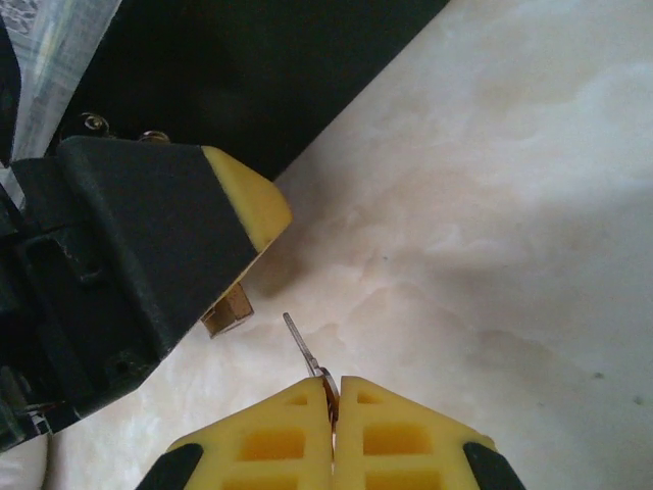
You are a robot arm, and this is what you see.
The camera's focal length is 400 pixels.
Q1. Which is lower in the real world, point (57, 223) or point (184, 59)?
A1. point (184, 59)

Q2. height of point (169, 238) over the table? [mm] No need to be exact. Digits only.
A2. 67

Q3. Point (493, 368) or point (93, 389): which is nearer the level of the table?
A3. point (493, 368)

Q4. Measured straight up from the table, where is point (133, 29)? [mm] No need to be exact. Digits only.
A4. 81

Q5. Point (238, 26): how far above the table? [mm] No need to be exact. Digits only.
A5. 57

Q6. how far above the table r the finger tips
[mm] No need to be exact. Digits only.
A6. 38

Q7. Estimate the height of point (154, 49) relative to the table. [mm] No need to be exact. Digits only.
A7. 74

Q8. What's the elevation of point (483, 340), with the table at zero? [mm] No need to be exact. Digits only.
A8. 0

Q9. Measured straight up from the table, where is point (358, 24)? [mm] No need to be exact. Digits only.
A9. 23

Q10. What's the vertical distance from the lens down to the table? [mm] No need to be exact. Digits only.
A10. 112

